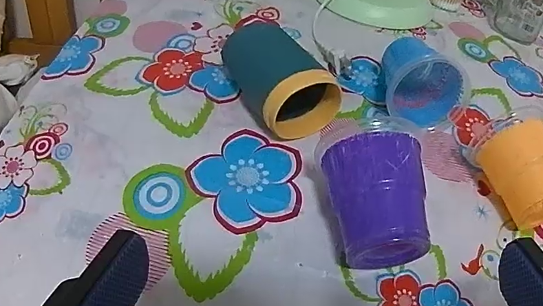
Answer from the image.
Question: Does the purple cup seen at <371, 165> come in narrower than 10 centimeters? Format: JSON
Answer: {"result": true}

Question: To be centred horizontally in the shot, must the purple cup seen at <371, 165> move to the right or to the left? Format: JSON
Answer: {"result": "left"}

